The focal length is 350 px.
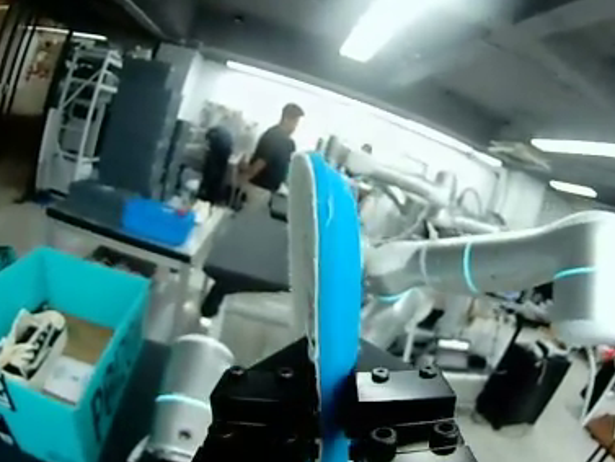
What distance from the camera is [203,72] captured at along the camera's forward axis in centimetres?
453.4

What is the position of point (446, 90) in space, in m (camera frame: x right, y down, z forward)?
(1.943, -1.977, 4.305)

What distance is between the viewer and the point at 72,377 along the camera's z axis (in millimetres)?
480

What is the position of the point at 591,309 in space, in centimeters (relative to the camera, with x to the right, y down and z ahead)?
(35.9, 10.7, 32.2)

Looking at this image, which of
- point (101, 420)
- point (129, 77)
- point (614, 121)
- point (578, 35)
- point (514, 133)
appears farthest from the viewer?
point (514, 133)

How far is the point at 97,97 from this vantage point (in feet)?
10.466

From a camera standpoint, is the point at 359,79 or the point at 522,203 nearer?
the point at 359,79

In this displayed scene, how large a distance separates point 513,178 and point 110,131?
561.3cm

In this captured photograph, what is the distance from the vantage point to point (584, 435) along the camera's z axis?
1609mm

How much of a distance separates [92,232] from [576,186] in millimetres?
6596

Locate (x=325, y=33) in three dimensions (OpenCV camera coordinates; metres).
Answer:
(0.194, -2.472, 3.825)

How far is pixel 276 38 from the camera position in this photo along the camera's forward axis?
4.332 metres

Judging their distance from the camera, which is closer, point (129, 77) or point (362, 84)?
point (129, 77)

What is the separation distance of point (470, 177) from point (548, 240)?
5.331 m

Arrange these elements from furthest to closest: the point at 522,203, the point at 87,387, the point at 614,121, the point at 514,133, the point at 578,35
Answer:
1. the point at 522,203
2. the point at 514,133
3. the point at 614,121
4. the point at 578,35
5. the point at 87,387

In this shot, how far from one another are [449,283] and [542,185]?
19.411 feet

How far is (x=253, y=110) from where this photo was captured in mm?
4672

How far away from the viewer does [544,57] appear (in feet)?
7.675

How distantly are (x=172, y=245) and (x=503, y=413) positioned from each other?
2087mm

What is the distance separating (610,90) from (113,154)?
418.0 cm

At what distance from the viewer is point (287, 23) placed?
3.860 metres

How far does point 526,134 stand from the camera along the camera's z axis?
4.415 m

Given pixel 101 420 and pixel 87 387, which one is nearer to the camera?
pixel 87 387
